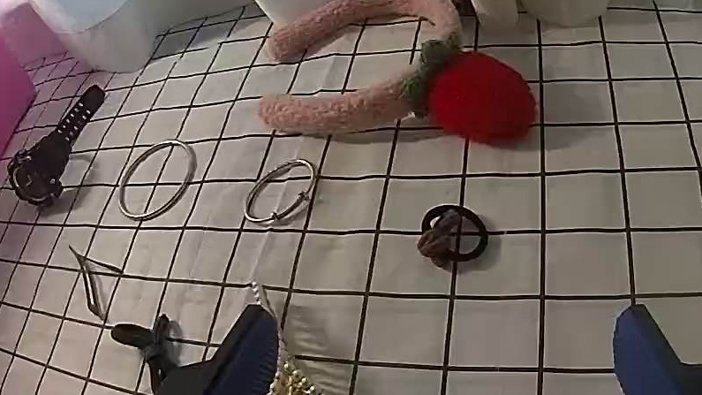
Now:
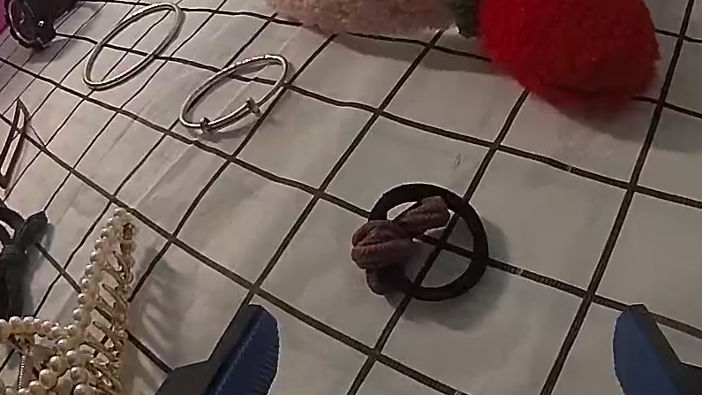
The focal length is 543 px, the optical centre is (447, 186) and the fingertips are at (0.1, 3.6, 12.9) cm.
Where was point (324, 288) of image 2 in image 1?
[407, 278]
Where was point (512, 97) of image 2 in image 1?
[461, 146]
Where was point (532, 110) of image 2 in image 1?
[475, 149]
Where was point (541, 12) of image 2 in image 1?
[470, 98]
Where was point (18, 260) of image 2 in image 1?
[160, 353]
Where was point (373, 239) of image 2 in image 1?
[430, 240]
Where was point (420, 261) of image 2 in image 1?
[453, 244]
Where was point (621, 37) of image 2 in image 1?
[515, 99]
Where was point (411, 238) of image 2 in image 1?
[446, 234]
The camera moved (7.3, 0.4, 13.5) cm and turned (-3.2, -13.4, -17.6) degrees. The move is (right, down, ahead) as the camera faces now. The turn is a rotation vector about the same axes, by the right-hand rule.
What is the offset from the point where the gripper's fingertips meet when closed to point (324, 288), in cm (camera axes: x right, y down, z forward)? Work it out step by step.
In image 1: (407, 278)
Lens distortion: small
Corrected for the turn = (407, 278) rotated by (3.2, 13.4, 17.6) degrees = (511, 251)
Parallax in x = 511 - 324 = 187 px
Pixels from centre = 511 - 447 = 64 px
Depth = (focal length * move right - pixels from centre * move ahead) / parallax = (543 * 7.3 - 64 * 13.5) / 187 = (3963.9 - 864) / 187 = 3099.9 / 187 = 16.6 cm
Right of the camera ~ -3.9 cm
Down from the camera ~ 3.2 cm
Offset = (right, down, depth) - fingertips = (-3.9, 3.2, 16.6) - (0.1, 3.6, 12.9) = (-4.0, -0.4, 3.7) cm
If I closed now, would that point be between the fingertips? no
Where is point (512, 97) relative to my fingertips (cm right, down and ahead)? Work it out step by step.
In image 1: (461, 146)
Lens distortion: small
Corrected for the turn = (461, 146) rotated by (3.2, 13.4, 17.6) degrees = (607, 140)
Parallax in x = 607 - 512 = 95 px
Pixels from centre = 607 - 447 = 160 px
Depth = (focal length * move right - pixels from centre * move ahead) / parallax = (543 * 7.3 - 160 * 13.5) / 95 = (3963.9 - 2160) / 95 = 1803.9 / 95 = 19.0 cm
Right of the camera = (x - centre x) * depth / focal length = (512 - 447) * 19.0 / 543 = 2.3 cm
Down from the camera = (y - centre y) * depth / focal length = (97 - 186) * 19.0 / 543 = -3.1 cm
Offset = (right, down, depth) - fingertips = (2.3, -3.1, 19.0) - (0.1, 3.6, 12.9) = (2.2, -6.7, 6.1) cm
If I closed now, would that point be between the fingertips? no
